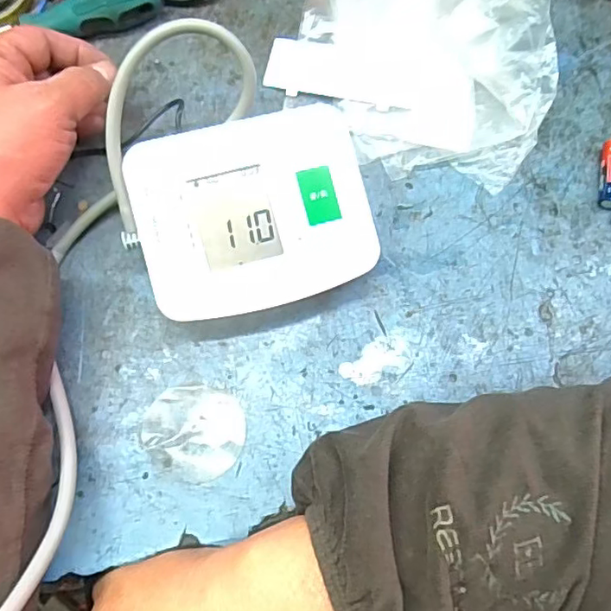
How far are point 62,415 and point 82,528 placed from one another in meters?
0.060

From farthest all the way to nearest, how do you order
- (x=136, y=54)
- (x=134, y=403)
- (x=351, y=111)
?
(x=351, y=111) → (x=134, y=403) → (x=136, y=54)

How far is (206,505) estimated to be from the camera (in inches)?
12.16

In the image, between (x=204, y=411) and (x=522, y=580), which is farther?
(x=204, y=411)

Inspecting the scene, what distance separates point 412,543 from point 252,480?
10.4 centimetres

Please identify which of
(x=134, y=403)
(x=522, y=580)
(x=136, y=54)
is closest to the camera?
(x=522, y=580)

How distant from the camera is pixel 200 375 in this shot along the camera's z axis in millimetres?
332

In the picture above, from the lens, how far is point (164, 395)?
0.327m

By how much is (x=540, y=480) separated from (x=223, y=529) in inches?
6.48

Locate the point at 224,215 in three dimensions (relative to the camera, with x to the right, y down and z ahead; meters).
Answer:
(-0.046, -0.051, 0.317)

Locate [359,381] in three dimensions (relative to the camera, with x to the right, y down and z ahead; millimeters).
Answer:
(32, 44, 330)

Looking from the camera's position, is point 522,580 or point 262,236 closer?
point 522,580

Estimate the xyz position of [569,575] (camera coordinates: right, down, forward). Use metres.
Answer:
(0.107, 0.108, 0.227)

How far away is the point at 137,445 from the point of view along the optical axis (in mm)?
319

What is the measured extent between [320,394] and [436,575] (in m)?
0.125

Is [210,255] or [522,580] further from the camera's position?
[210,255]

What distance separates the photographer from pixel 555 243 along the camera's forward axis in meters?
0.360

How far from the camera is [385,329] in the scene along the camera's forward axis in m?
0.341

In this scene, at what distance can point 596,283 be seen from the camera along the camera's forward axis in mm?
351

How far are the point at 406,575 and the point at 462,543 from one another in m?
0.028

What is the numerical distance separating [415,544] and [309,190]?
7.49 inches

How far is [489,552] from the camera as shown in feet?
0.742

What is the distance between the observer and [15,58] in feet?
1.042
